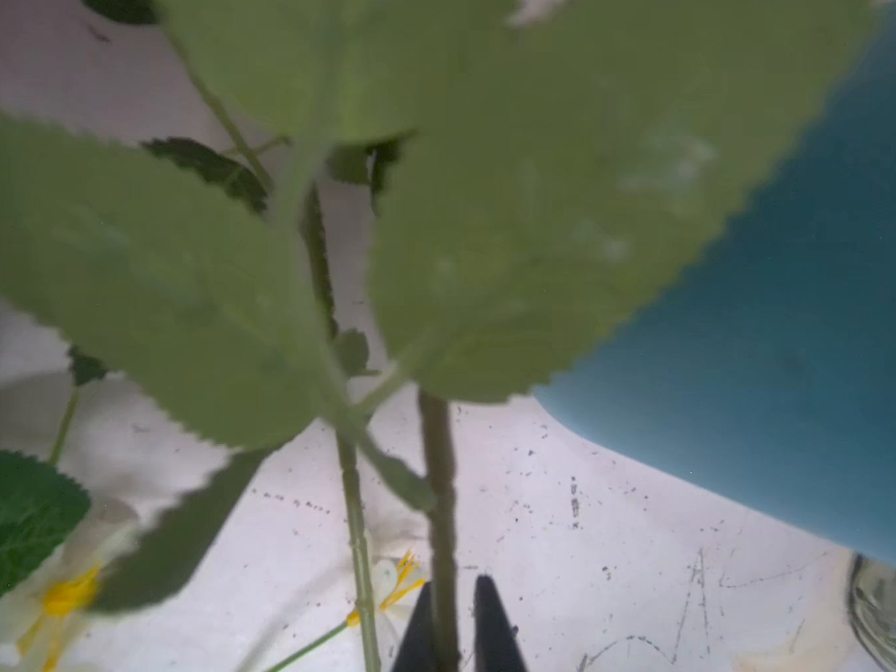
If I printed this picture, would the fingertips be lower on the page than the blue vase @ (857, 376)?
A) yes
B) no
A)
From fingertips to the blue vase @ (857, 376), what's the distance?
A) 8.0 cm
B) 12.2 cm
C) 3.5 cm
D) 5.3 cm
A)
